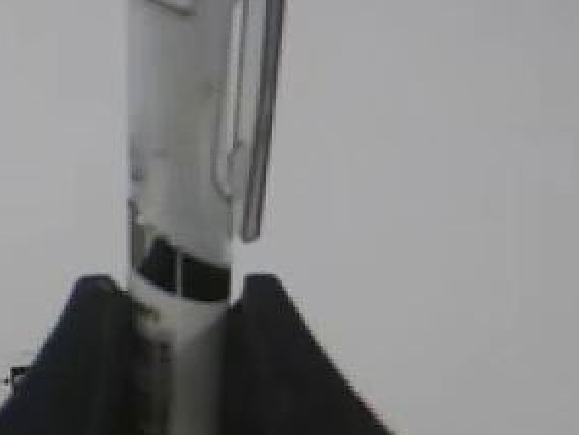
Input: Distance of the spot at pixel (x=563, y=36) from the lens?
A) 99.0 cm B) 68.9 cm C) 142.4 cm
Output: B
Input: Distance of the spot at pixel (x=347, y=110) from the lens?
A) 58.0 cm B) 31.0 cm
Output: A
Input: Distance of the spot at pixel (x=501, y=304) from the lens?
A) 141.8 cm B) 44.4 cm C) 96.3 cm D) 65.4 cm
Output: B
Input: Distance of the spot at pixel (x=359, y=248) from the lens?
A) 46.8 cm B) 86.7 cm
Output: A
Input: Distance of the spot at pixel (x=565, y=178) from the lens?
A) 110.5 cm B) 53.3 cm C) 229.0 cm
Output: B
Input: Distance of the spot at pixel (x=390, y=38) from the lens?
A) 67.0 cm B) 116.1 cm
Output: A
